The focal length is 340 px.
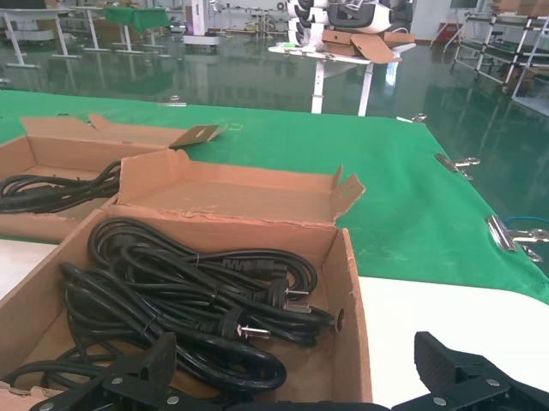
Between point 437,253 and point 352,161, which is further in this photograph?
point 352,161

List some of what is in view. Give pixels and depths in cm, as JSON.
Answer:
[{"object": "full box", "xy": [172, 283], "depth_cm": 27.7}]

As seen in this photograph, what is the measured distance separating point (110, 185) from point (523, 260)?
0.491 m

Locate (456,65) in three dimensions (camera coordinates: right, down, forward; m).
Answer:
(2.684, -2.104, 4.942)

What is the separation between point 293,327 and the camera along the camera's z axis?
255 millimetres

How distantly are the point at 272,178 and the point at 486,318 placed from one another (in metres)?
0.316

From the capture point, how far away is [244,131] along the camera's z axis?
68.8cm

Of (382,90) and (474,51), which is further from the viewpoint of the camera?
(474,51)

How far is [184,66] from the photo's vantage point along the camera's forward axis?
4243 mm

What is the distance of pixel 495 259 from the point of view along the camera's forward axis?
367 mm

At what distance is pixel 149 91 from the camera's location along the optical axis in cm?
347.9

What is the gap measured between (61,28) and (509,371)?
5.977m

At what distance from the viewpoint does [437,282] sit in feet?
1.098

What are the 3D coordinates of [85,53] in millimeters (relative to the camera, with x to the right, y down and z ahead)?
(-2661, -2145, 4639)

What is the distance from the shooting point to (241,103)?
322.6 centimetres

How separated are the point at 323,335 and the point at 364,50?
5.185 feet

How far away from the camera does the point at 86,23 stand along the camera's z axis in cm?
474.9

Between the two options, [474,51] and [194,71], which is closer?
[194,71]
